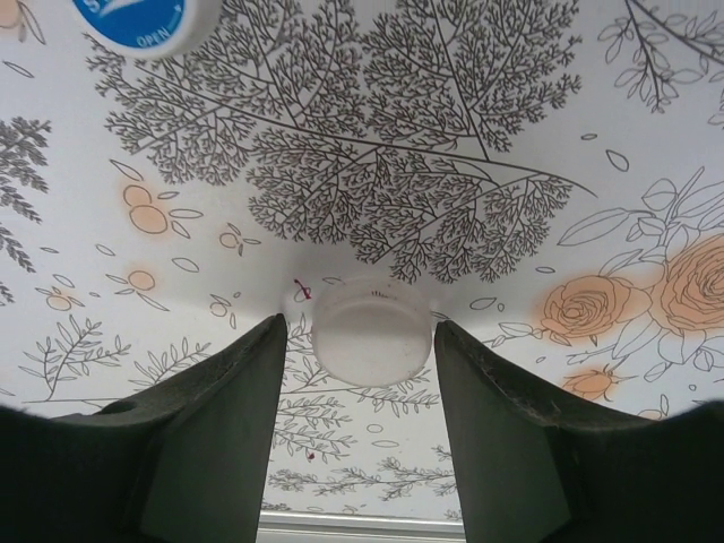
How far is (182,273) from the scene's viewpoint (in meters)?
0.145

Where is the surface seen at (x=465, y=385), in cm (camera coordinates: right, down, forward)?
(2.4, 2.7, 10.4)

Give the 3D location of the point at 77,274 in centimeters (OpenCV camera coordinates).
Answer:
(-9.5, 0.2, 14.6)

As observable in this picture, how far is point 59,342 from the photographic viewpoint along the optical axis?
0.537 feet

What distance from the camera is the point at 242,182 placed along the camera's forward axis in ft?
0.415

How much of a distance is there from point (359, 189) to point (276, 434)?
0.387ft

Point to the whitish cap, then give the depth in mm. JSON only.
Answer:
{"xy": [370, 330], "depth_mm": 138}

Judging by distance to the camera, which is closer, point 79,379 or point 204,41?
point 204,41

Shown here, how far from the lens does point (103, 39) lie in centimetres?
9.5

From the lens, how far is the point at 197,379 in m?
0.091

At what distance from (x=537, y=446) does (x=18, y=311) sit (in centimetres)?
17.5

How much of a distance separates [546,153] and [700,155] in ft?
0.134

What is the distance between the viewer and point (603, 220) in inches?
5.07

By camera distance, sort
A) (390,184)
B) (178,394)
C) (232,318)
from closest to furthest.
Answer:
(178,394)
(390,184)
(232,318)

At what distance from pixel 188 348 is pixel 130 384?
34 mm

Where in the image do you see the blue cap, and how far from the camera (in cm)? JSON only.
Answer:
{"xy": [136, 18], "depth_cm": 9.1}

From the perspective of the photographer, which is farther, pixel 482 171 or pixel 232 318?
pixel 232 318

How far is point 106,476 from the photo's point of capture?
52 mm

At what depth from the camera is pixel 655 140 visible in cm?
11.6
